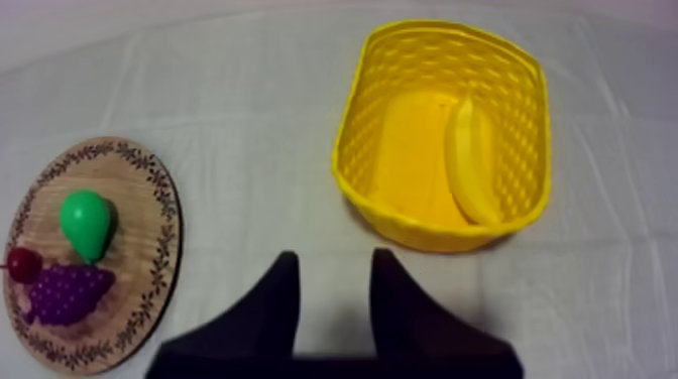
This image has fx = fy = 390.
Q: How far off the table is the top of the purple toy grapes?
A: ~4.9 cm
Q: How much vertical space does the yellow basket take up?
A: ~10.7 cm
